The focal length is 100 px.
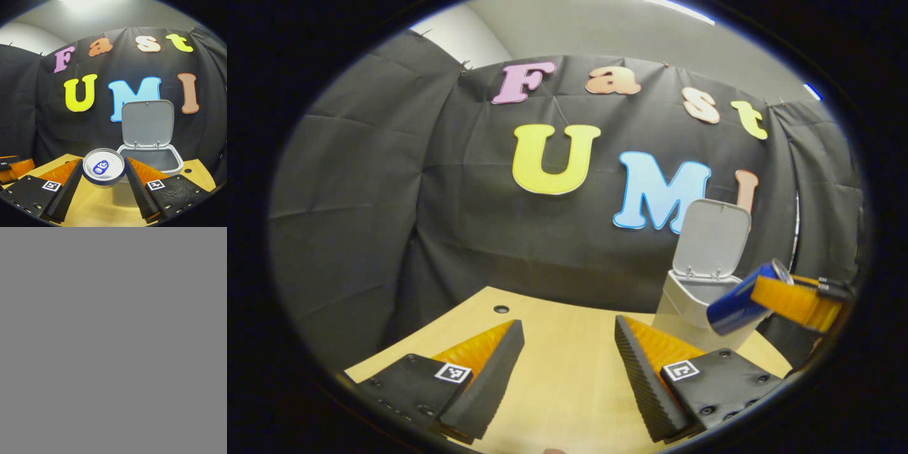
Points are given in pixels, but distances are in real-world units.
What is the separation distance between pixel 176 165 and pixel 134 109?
250mm

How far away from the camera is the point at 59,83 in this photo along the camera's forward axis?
77.1 cm

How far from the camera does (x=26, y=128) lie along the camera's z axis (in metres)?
0.751

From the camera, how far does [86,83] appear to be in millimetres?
697

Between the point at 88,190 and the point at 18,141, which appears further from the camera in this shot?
the point at 18,141

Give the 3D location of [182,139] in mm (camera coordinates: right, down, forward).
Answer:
(490, 195, 564)

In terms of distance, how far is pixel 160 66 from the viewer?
563mm

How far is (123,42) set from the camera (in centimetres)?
62.2

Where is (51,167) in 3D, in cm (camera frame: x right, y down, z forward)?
(-42.2, 42.7, 50.5)

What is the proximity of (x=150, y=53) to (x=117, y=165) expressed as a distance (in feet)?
2.557

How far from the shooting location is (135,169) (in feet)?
0.350

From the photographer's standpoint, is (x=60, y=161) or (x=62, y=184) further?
(x=60, y=161)

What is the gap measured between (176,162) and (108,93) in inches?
23.25

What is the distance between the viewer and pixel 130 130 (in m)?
0.372

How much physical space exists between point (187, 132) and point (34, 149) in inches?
55.74

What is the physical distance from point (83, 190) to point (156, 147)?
41.7cm

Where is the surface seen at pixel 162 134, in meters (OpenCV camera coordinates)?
(0.188, 0.089, 0.344)

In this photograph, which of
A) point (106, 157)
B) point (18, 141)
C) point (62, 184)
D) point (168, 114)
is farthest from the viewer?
point (18, 141)

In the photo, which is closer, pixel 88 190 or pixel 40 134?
pixel 88 190

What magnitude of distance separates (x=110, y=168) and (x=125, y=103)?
0.267 metres

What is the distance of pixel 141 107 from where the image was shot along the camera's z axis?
341mm

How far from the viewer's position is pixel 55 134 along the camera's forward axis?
0.807 metres

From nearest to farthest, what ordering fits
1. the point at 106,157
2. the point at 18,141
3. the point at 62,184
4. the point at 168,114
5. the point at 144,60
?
1. the point at 62,184
2. the point at 106,157
3. the point at 168,114
4. the point at 144,60
5. the point at 18,141
